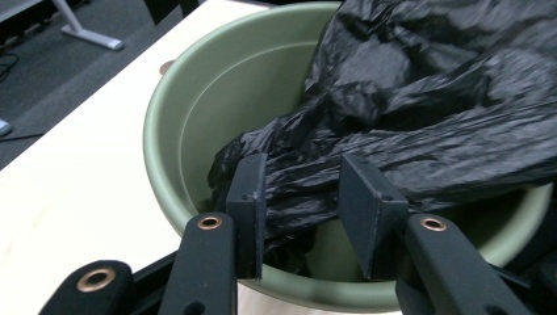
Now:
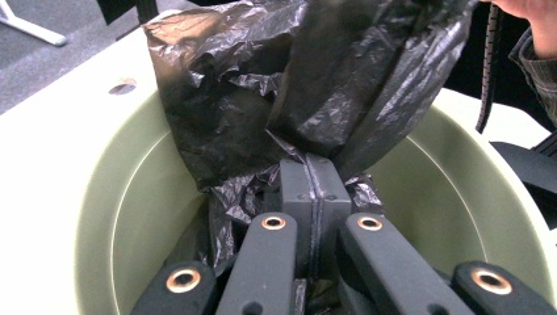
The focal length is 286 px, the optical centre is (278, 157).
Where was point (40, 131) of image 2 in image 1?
[114, 110]
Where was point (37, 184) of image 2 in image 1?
[116, 150]
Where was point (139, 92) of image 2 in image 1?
hidden
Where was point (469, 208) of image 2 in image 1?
hidden
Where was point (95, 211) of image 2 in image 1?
[167, 128]
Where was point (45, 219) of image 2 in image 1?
[125, 176]
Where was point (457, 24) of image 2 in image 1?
out of view
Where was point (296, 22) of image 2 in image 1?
out of view
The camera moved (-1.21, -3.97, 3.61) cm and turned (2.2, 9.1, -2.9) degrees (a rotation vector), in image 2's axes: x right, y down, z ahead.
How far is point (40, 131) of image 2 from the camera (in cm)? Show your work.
In image 1: (114, 110)
Lens distortion: small
Corrected for the turn = (114, 110) rotated by (-2.2, -9.1, 2.9) degrees = (51, 106)
Shift in y = 106 − 131 = -25 px
Pixels from centre = 106 − 157 = -51 px
Depth = (focal length × move down − pixels from centre × move ahead) / shift = (286 × (-3.97) − (-51) × 3.61) / (-25) = (-1135.42 − (-184.11)) / (-25) = -951.31 / (-25) = 38.1 cm
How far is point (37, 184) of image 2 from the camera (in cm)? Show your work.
In image 1: (116, 150)
Lens distortion: small
Corrected for the turn = (116, 150) rotated by (-2.2, -9.1, 2.9) degrees = (50, 150)
Shift in y = 150 − 184 = -34 px
Pixels from centre = 150 − 157 = -7 px
Depth = (focal length × move down − pixels from centre × move ahead) / shift = (286 × (-3.97) − (-7) × 3.61) / (-34) = (-1135.42 − (-25.27)) / (-34) = -1110.15 / (-34) = 32.7 cm
